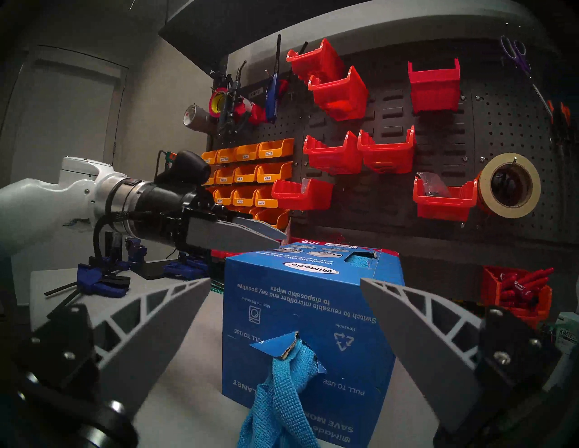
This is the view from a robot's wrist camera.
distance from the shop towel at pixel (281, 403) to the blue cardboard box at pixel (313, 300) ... 9 centimeters.
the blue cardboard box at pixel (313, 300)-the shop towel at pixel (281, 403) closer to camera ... The shop towel.
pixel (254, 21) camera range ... 67 centimeters.
